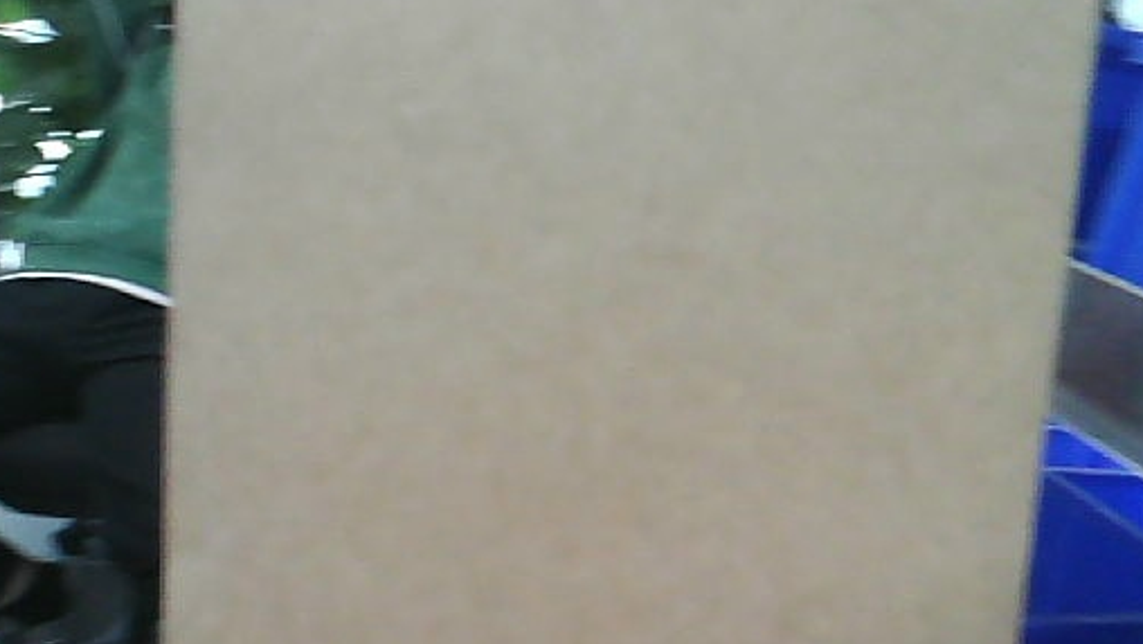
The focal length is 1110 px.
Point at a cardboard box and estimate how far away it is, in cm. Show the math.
Position in the image: (613, 523)
Opposite edges: (167, 509), (1028, 533)
Size in pixels = √((1028 − 167)² + (533 − 509)²) = 861 px
Physical size ≈ 5.4 cm
Depth = focal length × physical size ÷ size in pixels = 1110 × 5.4 ÷ 861 = 7.0 cm
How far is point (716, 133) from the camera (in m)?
0.067
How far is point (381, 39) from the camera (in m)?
0.067
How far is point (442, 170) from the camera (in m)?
0.068
